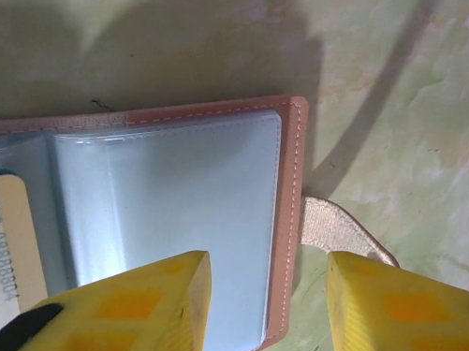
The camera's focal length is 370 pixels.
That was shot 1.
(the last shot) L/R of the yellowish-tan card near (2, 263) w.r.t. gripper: left
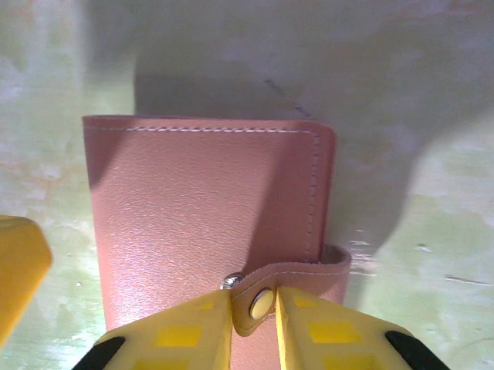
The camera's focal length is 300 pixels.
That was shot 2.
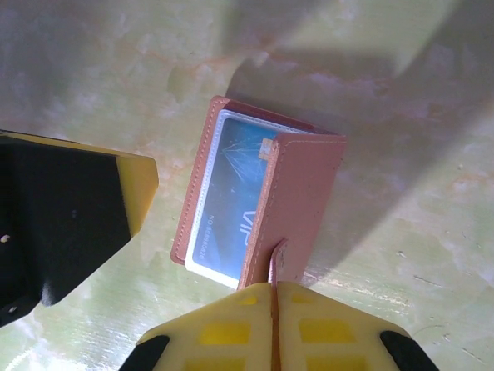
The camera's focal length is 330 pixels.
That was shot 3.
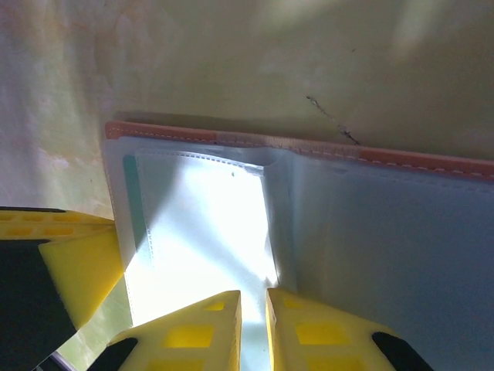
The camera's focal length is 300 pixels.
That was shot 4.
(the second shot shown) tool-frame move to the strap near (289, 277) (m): right: 0.011; up: 0.009; forward: 0.001
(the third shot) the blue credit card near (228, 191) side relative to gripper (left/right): left
